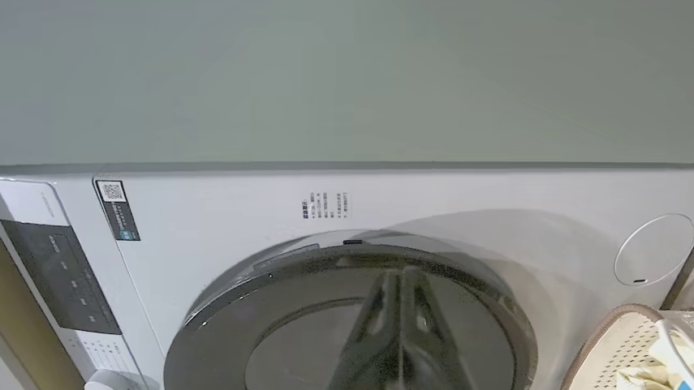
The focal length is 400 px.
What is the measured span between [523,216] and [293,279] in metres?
0.265

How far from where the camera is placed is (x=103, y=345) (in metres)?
0.496

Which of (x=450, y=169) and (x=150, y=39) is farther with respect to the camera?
(x=450, y=169)

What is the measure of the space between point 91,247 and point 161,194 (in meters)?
0.099

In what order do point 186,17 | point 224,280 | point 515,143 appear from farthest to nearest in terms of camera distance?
1. point 224,280
2. point 515,143
3. point 186,17

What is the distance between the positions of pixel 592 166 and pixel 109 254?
0.524 m

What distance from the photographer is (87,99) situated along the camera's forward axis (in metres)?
0.368

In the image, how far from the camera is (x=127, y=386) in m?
0.525

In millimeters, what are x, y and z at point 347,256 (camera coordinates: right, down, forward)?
(0, 62, 397)

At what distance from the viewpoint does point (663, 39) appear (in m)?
0.350

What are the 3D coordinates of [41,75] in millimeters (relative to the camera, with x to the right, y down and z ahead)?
(-246, -96, 356)

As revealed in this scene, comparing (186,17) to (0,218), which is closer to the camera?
(186,17)

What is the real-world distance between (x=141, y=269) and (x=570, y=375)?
0.595 m

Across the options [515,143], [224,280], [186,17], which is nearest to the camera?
[186,17]

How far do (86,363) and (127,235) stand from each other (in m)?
0.217

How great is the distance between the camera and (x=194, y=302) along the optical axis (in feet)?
1.543

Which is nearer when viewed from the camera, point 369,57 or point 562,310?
point 369,57

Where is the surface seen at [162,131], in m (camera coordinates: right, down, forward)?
(-0.163, -0.055, 0.383)

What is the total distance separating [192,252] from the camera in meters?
0.441

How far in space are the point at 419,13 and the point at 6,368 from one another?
1.851 feet

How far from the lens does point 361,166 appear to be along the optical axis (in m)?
0.410

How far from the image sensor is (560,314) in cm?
50.0

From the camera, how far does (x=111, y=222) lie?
42.0 centimetres
